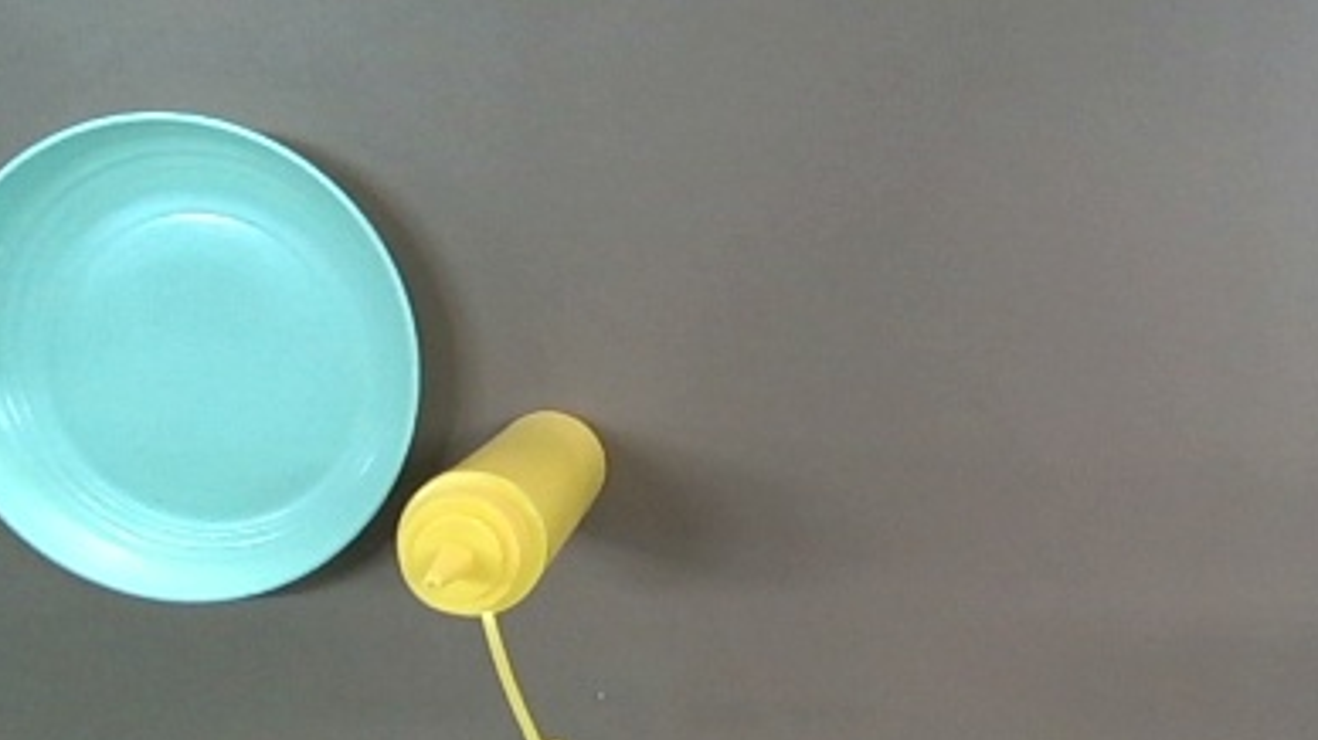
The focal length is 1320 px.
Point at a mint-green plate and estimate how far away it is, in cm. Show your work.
Position in the image: (174, 341)
Endpoints: (174, 117), (174, 599)
Size in pixels = 599 - 117 = 482 px
True size ≈ 20.0 cm
Distance = focal length × true size / size in pixels = 1320 × 20.0 / 482 = 54.8 cm
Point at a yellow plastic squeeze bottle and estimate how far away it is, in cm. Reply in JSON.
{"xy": [484, 527], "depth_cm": 41.5}
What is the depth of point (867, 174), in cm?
54.2
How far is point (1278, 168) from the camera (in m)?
0.540
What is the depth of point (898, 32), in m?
0.534
